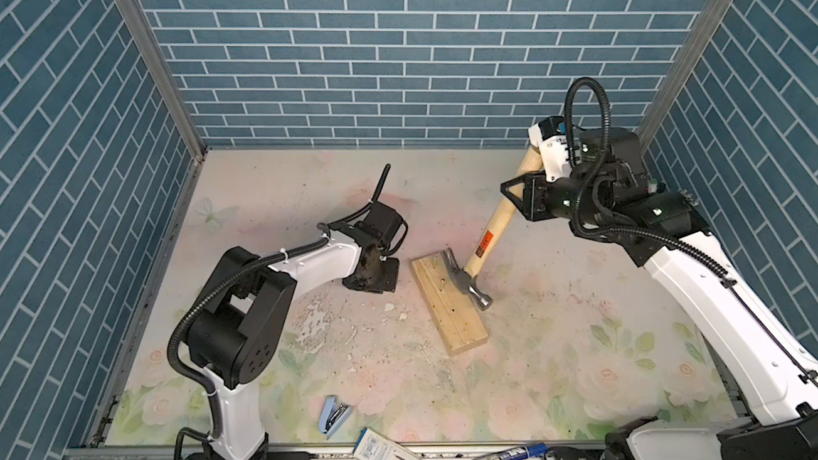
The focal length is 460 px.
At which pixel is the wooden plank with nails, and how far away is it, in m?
(456, 314), 0.898 m
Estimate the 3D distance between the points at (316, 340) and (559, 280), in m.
0.524
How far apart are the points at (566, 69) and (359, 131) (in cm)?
53.3
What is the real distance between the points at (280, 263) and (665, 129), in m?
1.053
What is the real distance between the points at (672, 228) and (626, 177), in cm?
7.6
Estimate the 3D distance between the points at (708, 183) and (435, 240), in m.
0.604
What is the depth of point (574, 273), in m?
1.007
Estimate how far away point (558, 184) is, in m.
0.638
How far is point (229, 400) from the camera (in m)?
0.545
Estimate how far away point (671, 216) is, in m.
0.508
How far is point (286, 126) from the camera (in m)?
1.230
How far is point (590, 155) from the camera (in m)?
0.558
